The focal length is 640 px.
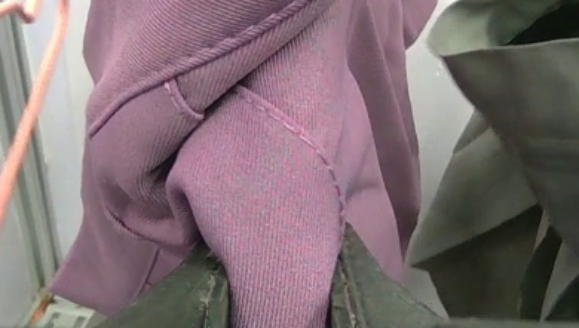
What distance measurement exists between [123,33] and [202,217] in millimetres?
39

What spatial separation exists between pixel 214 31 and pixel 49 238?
702 mm

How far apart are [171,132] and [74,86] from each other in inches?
23.10

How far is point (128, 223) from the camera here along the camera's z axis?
13.4 cm

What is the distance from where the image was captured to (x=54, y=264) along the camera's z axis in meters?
0.77

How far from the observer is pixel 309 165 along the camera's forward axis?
11.1cm

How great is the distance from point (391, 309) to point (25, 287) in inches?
29.26

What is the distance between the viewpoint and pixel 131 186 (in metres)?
0.12

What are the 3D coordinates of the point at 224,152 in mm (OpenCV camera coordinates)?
(-11, -2, 110)

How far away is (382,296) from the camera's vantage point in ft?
0.32

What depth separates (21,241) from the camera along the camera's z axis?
0.73 metres

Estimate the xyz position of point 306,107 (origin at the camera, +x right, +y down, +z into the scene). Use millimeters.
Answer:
(3, -10, 113)

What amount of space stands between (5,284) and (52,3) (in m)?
0.31

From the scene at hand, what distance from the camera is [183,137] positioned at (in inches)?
4.58

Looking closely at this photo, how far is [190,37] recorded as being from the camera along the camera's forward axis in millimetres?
110

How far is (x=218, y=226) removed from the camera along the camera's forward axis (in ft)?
0.35

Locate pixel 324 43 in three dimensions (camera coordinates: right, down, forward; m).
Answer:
(0.006, -0.022, 0.117)
